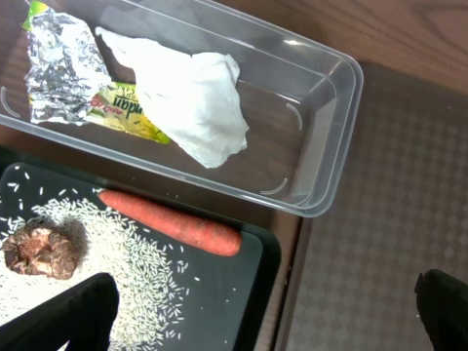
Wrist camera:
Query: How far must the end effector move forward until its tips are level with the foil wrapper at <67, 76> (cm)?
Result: About 22.1 cm
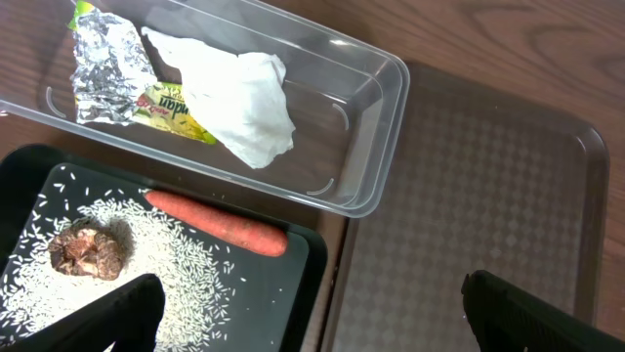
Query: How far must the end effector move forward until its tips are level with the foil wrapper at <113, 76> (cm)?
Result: About 22.1 cm
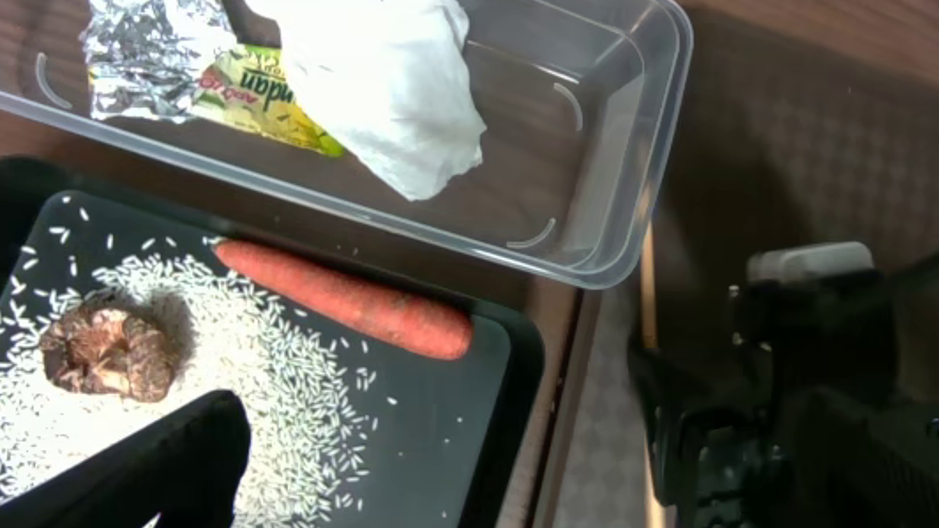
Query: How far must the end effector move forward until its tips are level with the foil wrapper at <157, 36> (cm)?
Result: About 22.1 cm
